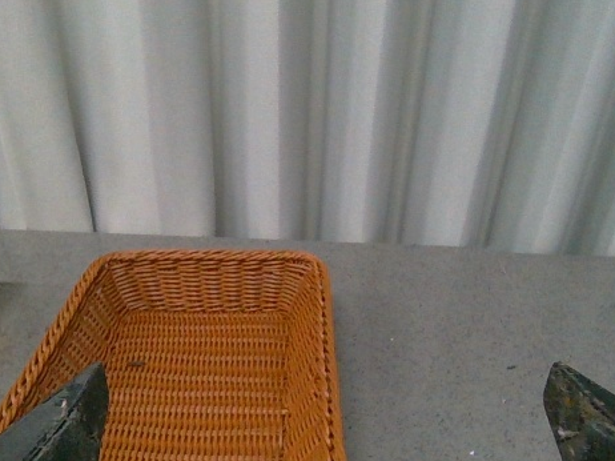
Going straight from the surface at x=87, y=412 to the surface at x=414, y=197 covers 679 millimeters.
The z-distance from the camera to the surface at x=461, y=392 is 482 millimeters.
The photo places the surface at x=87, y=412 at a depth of 87 millimeters.
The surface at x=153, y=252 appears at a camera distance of 549 millimeters.
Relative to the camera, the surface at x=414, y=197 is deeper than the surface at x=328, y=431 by 381 millimeters.
